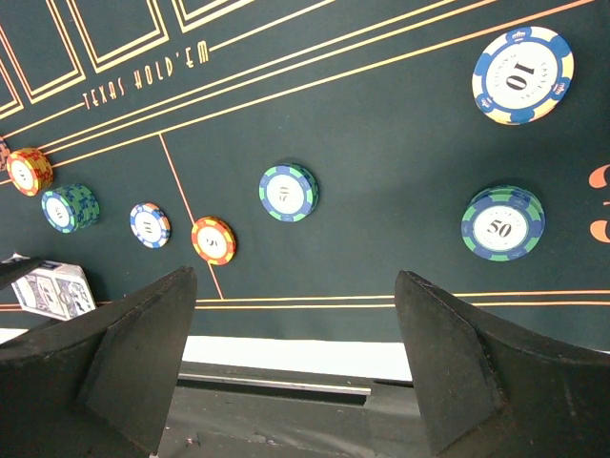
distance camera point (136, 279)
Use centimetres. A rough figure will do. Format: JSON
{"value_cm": 37}
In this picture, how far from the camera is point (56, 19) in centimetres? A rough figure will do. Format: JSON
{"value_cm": 28}
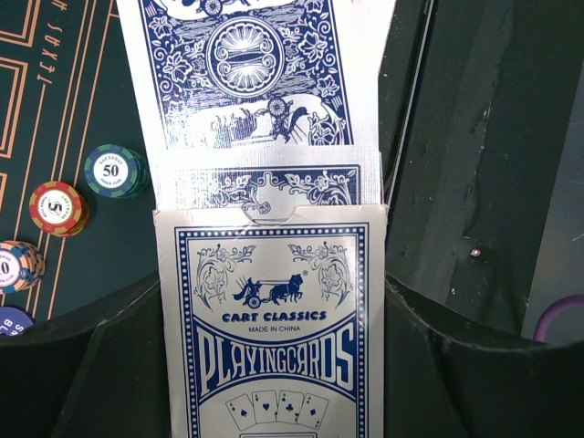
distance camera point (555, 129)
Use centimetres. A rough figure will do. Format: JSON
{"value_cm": 30}
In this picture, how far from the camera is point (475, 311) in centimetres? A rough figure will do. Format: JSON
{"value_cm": 31}
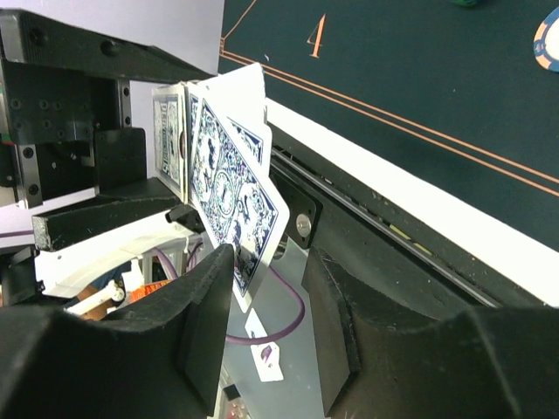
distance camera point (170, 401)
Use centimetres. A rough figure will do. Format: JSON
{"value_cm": 7}
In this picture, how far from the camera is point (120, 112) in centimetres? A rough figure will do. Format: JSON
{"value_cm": 22}
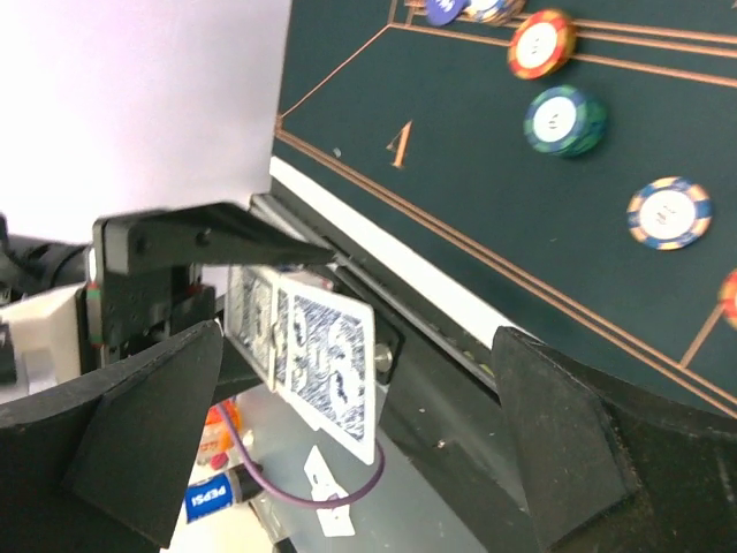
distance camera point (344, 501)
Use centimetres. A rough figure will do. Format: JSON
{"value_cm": 40}
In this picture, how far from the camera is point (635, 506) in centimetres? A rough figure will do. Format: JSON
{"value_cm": 7}
